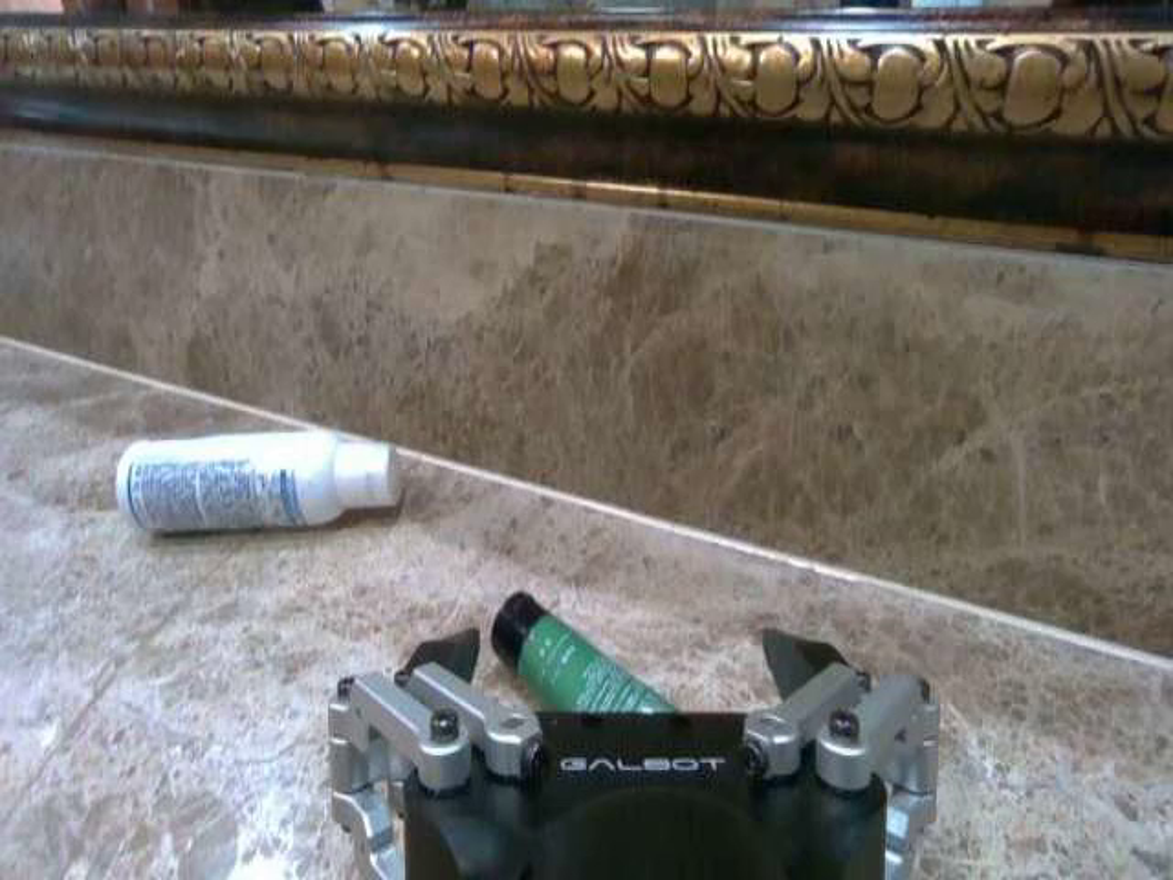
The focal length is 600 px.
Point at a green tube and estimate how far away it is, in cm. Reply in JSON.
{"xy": [581, 671], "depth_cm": 22.6}
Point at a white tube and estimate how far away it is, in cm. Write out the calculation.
Pixel: (248, 483)
Edges: (116, 488), (396, 474)
Span in pixels = √((396 − 116)² + (488 − 474)²) = 280 px
Physical span ≈ 14.1 cm
Distance from the camera = focal length × physical span / span in pixels = 600 × 14.1 / 280 = 30.2 cm
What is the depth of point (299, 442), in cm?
30.9
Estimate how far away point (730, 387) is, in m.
0.274
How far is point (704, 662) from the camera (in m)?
0.256
